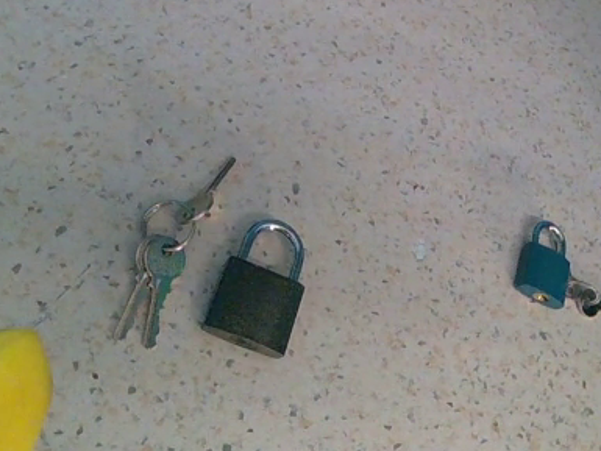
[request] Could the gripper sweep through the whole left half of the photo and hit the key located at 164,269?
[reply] yes
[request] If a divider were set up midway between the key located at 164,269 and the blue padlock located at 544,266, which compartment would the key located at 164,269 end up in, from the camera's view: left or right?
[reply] left
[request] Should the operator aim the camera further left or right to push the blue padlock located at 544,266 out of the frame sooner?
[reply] left
